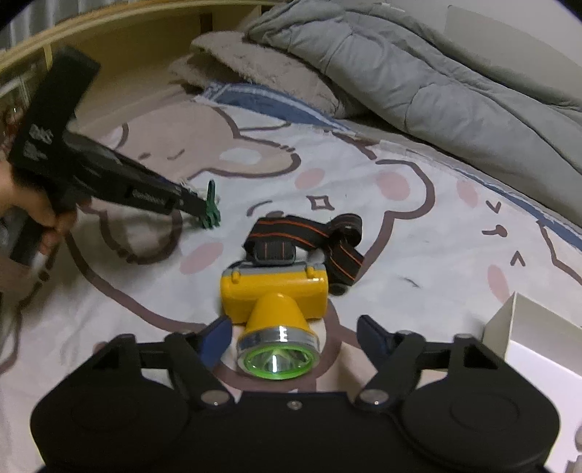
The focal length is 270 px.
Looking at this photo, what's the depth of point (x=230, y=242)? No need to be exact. approx. 10 inches
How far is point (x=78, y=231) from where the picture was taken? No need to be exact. approx. 10 inches
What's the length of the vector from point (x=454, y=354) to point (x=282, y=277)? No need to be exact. approx. 5 inches
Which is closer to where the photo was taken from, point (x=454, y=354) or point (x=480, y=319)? point (x=454, y=354)
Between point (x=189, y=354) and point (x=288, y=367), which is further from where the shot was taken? point (x=288, y=367)
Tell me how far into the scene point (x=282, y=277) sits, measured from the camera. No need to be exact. approx. 7 inches
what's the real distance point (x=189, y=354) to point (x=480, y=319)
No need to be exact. approx. 9 inches
